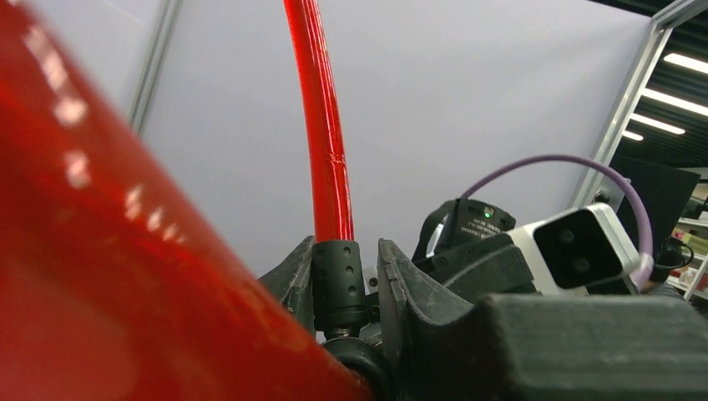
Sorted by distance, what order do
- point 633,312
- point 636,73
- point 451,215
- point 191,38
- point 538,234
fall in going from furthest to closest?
point 191,38 → point 636,73 → point 451,215 → point 538,234 → point 633,312

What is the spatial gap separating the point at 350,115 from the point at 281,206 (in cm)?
26.3

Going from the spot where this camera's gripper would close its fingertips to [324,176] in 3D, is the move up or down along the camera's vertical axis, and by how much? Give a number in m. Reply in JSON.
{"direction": "up", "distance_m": 0.027}

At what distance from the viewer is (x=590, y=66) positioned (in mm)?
718

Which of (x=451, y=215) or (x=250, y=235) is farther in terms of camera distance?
(x=250, y=235)

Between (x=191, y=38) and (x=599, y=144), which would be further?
(x=191, y=38)

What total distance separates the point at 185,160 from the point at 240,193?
6.53 inches

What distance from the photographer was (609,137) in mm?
707

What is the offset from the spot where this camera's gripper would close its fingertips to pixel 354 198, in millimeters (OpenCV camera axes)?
(4, -25, 669)

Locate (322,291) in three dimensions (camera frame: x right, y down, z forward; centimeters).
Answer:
(-1.0, 2.8, 11.4)

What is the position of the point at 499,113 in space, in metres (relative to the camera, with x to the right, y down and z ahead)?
(0.305, -0.185, 0.754)

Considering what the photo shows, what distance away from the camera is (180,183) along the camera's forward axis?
890mm

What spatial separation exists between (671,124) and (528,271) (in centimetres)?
500.8

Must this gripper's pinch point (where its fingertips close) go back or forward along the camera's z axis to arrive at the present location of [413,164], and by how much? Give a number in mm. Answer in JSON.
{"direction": "forward", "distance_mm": 642}

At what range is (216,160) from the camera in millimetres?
872

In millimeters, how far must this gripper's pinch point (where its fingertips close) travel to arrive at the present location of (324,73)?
68

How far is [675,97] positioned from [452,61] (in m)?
3.86

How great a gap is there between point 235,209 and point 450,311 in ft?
2.80

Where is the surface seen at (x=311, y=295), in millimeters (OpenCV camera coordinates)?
(-14, 31, 118)

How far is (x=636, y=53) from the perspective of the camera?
701 mm

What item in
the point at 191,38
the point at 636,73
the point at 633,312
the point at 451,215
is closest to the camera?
the point at 633,312

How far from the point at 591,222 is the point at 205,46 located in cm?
90.4

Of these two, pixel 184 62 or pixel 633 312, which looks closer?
pixel 633 312

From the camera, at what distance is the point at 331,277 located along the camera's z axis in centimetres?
11.5

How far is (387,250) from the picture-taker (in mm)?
126

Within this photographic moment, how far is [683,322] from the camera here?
0.03 meters

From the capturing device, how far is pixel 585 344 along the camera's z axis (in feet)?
0.10
